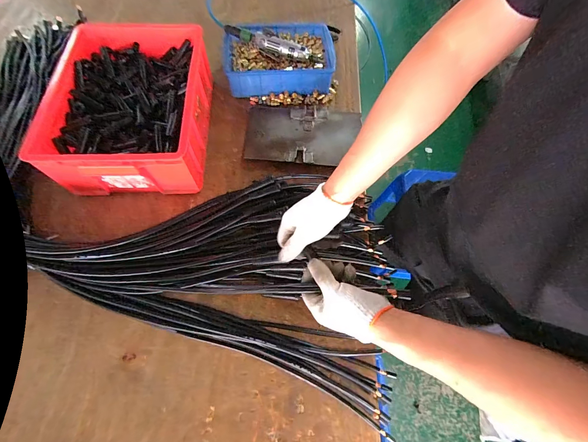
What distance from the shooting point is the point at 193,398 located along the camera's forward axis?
0.489m

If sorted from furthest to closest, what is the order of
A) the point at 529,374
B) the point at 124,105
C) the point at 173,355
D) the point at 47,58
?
the point at 47,58 > the point at 124,105 > the point at 173,355 > the point at 529,374

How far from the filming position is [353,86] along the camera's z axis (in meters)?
0.806

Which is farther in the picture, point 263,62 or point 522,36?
point 263,62

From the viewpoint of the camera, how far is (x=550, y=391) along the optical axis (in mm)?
270

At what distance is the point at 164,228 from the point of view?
607mm

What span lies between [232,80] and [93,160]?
390mm

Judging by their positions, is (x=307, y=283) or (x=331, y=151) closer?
(x=307, y=283)

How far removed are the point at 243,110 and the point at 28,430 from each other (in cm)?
78.3

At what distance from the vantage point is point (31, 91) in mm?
748

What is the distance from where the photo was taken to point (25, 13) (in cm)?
92.2

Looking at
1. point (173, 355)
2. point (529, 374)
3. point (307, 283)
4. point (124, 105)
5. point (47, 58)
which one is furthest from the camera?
point (47, 58)

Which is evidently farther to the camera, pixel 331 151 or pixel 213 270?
pixel 331 151

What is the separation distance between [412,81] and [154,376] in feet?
2.041

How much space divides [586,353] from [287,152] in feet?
1.973

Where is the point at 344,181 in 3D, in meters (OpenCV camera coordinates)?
(0.073, -0.057, 0.406)

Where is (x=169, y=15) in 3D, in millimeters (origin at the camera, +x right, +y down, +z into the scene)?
(-465, -765, 1043)

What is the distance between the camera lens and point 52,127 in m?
0.582

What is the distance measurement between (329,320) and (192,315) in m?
0.272

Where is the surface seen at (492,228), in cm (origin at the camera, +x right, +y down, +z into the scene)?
(22.0, 0.8, 31.1)

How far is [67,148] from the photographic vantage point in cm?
57.7

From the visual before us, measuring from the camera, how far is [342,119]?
751 mm

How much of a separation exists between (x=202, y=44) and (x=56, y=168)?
467mm
